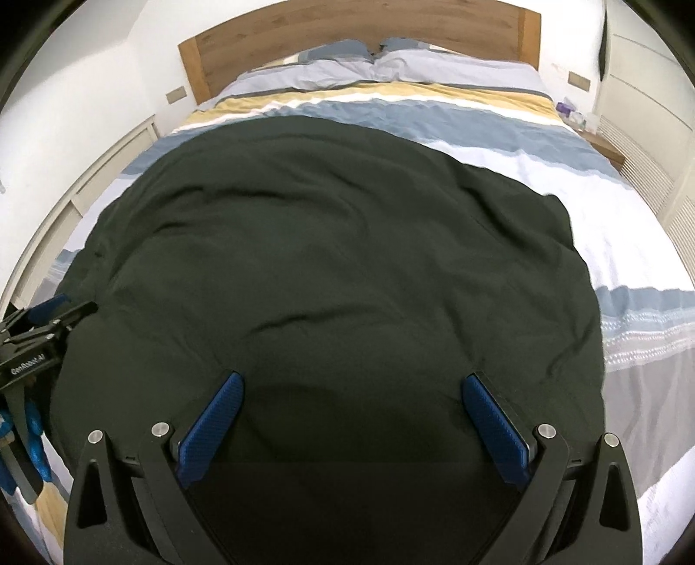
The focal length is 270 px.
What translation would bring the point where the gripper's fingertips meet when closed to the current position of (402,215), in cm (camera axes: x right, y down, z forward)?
(2.7, -8.4, 2.1)

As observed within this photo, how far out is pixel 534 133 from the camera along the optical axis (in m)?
0.488

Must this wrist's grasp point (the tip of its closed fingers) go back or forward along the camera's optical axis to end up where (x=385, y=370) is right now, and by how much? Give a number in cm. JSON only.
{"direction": "back", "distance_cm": 2.2}

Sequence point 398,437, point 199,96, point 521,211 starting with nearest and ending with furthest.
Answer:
1. point 398,437
2. point 521,211
3. point 199,96

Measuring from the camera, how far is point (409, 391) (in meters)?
0.102

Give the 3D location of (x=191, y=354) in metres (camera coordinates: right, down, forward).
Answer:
(-0.077, 0.028, 0.108)

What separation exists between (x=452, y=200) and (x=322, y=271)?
0.321 feet

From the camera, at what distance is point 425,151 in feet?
0.551

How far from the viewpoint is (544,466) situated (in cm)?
4.7

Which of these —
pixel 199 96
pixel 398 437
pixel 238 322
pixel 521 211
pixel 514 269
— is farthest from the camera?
pixel 199 96

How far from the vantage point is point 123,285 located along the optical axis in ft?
0.389

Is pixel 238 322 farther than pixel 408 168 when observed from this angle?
No

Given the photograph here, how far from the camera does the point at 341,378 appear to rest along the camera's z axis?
0.105 metres

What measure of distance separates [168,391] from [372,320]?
0.102 metres

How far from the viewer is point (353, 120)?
531mm

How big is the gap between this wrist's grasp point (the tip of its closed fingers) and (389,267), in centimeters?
5.4

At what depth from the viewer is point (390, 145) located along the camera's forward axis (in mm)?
159

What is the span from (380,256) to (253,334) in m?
0.074

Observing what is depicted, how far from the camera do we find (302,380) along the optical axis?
0.104 m

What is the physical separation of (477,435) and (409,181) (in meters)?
0.144

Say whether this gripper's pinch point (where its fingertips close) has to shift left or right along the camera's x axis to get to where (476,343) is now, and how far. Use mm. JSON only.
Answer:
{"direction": "right", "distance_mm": 58}

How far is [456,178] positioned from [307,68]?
1.079 m

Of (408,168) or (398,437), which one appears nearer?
(398,437)

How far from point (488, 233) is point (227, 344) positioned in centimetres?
16.5

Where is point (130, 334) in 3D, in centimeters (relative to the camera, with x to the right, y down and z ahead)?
(-12.2, 2.1, 10.8)

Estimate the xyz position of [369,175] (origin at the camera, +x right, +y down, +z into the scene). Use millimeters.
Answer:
(10, -73, 151)
